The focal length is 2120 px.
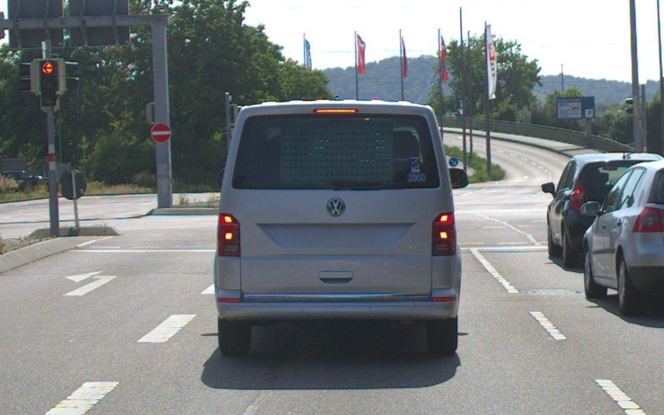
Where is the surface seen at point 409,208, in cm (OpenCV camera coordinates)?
(57, 0, 1566)

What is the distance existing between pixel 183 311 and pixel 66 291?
12.7 feet

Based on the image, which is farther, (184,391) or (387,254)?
(387,254)

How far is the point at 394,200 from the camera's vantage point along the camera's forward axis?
15.6m

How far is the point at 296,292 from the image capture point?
1570 centimetres

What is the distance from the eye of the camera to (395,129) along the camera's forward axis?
623 inches

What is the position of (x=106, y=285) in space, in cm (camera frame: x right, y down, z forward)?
(-269, 92, 2546)

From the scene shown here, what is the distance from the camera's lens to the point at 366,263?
51.3 ft

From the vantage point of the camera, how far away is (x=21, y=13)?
6442cm

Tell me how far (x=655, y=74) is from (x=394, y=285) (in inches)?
1970

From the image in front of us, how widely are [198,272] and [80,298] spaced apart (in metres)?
5.10

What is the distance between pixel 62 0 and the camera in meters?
64.5

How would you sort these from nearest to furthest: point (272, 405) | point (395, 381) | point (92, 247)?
1. point (272, 405)
2. point (395, 381)
3. point (92, 247)

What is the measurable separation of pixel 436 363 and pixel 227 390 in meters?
2.37

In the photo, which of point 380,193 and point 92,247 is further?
point 92,247

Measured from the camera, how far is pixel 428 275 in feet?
51.3

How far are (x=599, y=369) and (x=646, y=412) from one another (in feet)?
8.59

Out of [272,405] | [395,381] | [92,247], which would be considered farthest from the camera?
[92,247]

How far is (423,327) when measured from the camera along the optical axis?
15933mm

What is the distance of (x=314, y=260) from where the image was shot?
617 inches

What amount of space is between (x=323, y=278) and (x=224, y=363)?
1.06 meters

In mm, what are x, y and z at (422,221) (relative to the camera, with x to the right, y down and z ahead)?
(669, 101, 15675)
